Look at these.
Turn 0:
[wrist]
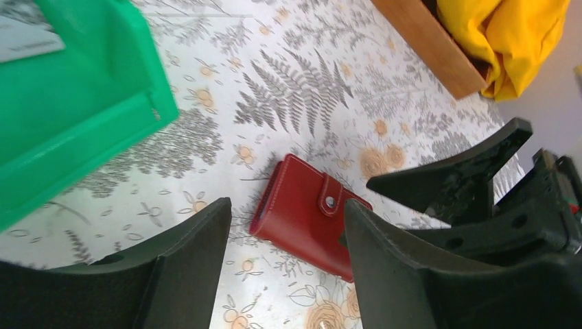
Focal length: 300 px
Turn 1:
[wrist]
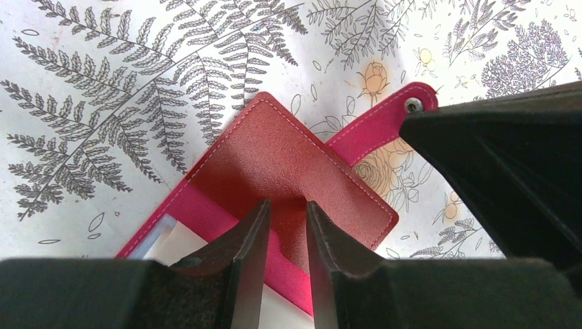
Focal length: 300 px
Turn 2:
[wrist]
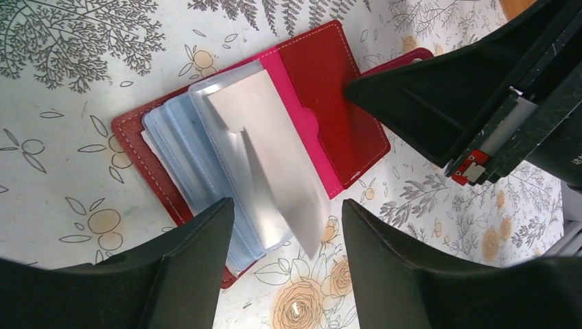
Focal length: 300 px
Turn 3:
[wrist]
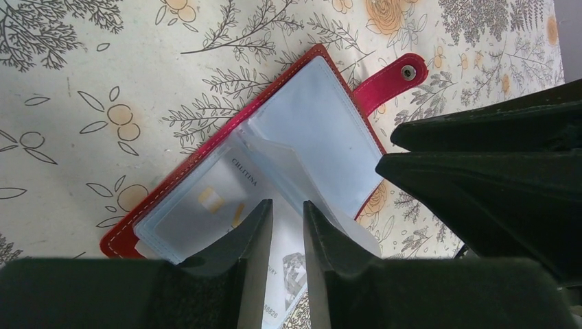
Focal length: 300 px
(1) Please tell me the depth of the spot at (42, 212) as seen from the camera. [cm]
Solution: 11.3
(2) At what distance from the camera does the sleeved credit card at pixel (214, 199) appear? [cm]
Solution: 13.9
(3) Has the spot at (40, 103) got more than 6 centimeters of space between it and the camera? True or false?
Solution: true
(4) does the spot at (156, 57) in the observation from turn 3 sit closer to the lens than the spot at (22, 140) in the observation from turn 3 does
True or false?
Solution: false
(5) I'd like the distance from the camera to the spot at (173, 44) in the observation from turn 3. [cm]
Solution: 13.8
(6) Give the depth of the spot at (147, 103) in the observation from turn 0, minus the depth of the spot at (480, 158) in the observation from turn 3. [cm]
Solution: 7.1
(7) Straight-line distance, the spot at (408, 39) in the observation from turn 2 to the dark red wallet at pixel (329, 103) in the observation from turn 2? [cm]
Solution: 11.3
